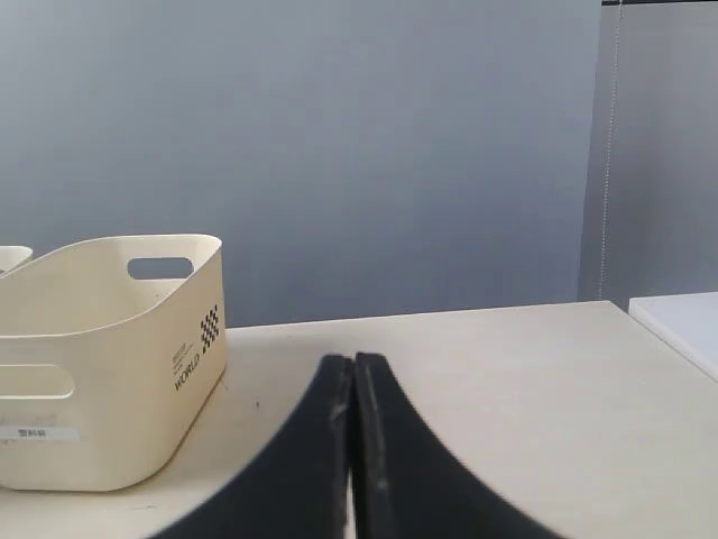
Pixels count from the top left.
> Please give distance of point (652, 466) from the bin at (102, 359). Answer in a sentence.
My estimate is 0.416 meters.
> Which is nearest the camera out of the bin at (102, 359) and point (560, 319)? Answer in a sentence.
I'd say the bin at (102, 359).
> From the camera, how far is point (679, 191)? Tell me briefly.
Approximately 1.010 meters.
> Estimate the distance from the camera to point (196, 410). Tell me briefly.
Looks like 0.512 meters.
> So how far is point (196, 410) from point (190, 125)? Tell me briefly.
Straight line: 0.522 meters.
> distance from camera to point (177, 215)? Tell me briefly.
Estimated at 0.930 meters.
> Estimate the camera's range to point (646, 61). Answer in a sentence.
It's 0.935 meters away.
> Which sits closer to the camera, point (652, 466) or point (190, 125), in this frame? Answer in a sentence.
Point (652, 466) is in front.
